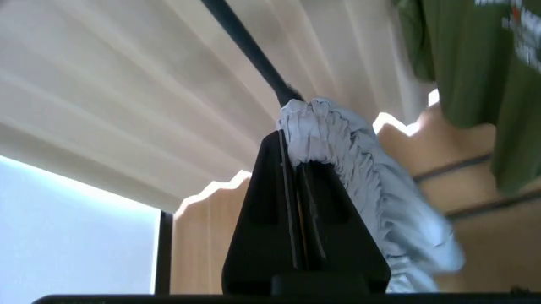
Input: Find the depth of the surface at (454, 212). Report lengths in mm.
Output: I'd say 971 millimetres.
